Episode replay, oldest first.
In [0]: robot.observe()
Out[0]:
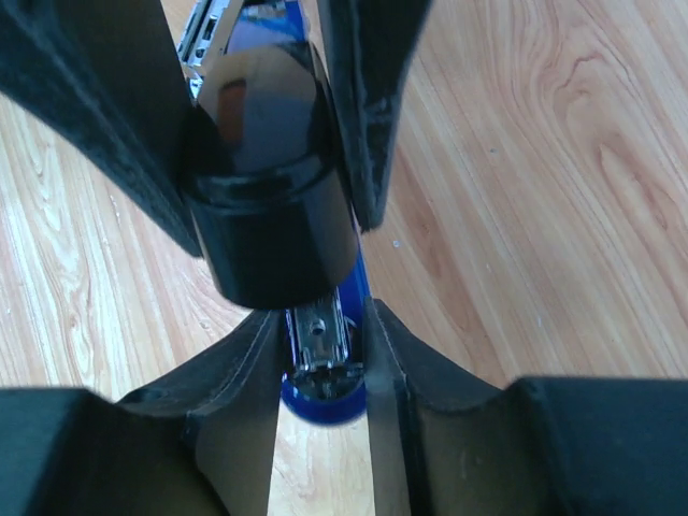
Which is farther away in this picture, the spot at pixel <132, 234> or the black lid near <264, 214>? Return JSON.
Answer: {"value": "spot at pixel <132, 234>"}
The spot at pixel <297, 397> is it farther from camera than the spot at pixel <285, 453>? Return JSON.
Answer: {"value": false}
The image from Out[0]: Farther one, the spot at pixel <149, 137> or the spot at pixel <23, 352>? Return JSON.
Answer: {"value": "spot at pixel <23, 352>"}
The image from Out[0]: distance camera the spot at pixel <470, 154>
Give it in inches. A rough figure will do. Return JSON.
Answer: {"value_in": 9}
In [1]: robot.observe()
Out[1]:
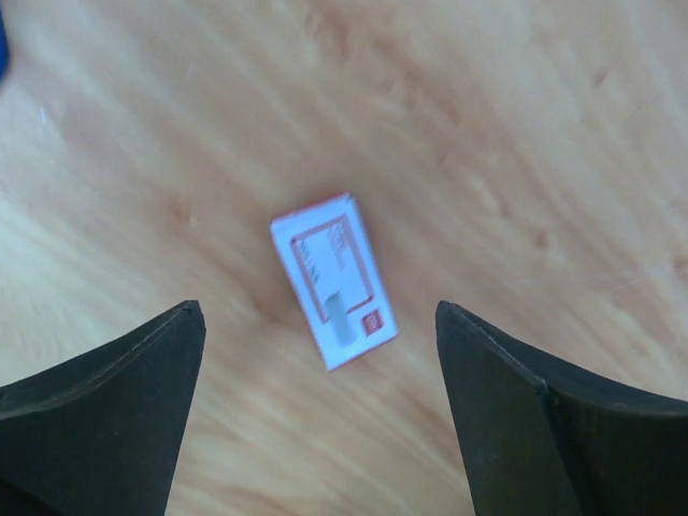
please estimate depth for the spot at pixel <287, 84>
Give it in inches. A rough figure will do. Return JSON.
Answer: {"value_in": 8}
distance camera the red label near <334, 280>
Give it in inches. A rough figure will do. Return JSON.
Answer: {"value_in": 8}
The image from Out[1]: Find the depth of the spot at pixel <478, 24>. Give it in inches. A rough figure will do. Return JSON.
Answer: {"value_in": 8}
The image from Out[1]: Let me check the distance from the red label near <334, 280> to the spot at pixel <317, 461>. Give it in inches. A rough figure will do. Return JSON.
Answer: {"value_in": 4}
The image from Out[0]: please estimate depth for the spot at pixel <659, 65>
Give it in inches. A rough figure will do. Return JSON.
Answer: {"value_in": 9}
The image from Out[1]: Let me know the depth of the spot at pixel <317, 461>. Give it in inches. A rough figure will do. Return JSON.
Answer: {"value_in": 10}
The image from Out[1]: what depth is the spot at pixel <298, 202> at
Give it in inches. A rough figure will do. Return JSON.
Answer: {"value_in": 8}
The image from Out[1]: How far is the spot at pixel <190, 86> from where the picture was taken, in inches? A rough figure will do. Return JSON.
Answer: {"value_in": 7}
